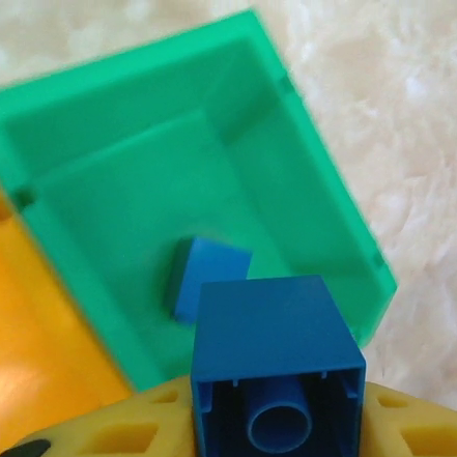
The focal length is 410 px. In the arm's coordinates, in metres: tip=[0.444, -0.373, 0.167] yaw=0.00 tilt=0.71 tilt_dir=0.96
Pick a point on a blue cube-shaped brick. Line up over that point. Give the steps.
Blue cube-shaped brick: at (279, 367)
Where the gripper would land: (279, 400)
Offset right in the picture ≈ -0.010 m
Offset up in the picture ≈ 0.011 m
Picture right, in the arm's axes = (cos(yaw), sin(yaw)) = (cos(0.00), sin(0.00)) = (1.000, 0.000)
Picture up, in the arm's axes = (-sin(yaw), cos(yaw)) = (0.000, 1.000)
Move = offset right × picture right + offset up × picture up = -0.010 × (1.000, 0.000) + 0.011 × (0.000, 1.000) = (-0.010, 0.011) m
Goal = tip + move = (0.444, -0.373) + (-0.010, 0.011) = (0.434, -0.362) m
Distance to move = √((-0.010)² + 0.011²) = 0.015 m
Already lined up (within 0.02 m)? 0.015 < 0.02, so yes
